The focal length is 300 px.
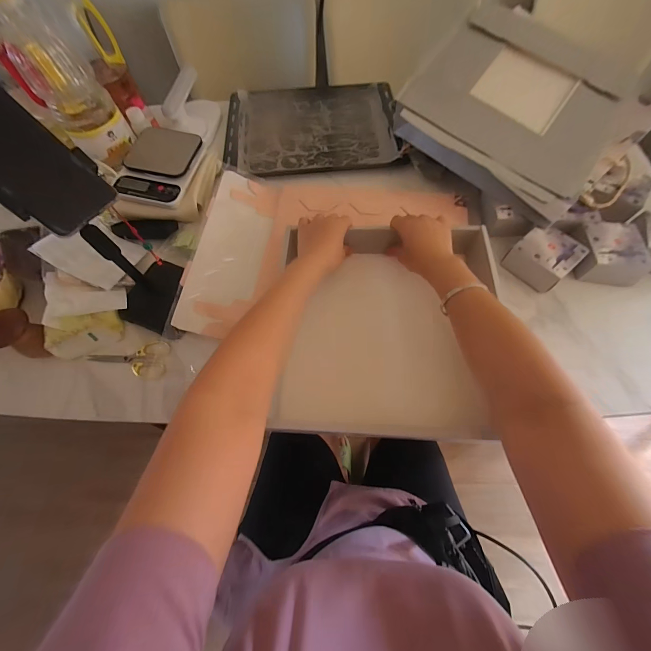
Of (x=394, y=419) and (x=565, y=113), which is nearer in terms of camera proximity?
(x=394, y=419)

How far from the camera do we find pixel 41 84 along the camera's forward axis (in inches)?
20.06

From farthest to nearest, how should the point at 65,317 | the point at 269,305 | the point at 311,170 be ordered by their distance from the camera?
the point at 311,170 > the point at 65,317 > the point at 269,305

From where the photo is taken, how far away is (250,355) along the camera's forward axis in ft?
1.04

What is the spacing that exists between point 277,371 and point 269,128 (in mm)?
609

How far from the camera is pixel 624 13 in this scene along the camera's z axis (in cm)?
82.2

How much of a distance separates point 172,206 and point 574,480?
671 mm

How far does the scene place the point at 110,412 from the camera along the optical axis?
456mm

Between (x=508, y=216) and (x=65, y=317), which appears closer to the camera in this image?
(x=65, y=317)

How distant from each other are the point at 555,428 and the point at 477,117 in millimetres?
553

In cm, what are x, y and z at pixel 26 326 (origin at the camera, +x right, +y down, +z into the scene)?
(-43.0, 0.1, 42.9)

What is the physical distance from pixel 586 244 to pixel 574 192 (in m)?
0.09

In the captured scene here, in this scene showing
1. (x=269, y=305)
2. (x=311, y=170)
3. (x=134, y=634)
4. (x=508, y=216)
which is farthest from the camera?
(x=311, y=170)

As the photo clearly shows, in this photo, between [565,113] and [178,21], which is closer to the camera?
[565,113]

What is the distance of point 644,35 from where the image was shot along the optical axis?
81.2cm

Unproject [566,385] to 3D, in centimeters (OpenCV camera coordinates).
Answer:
(22.5, 5.6, 27.9)

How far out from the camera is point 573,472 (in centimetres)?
24.3

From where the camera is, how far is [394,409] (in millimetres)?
482

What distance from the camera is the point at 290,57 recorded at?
3.009 feet

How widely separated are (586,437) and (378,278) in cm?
33.8

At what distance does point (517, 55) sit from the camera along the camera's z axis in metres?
0.55

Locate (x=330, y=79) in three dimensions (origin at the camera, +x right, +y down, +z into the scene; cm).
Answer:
(1.4, -76.5, 93.0)

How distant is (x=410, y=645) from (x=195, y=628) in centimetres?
14.8
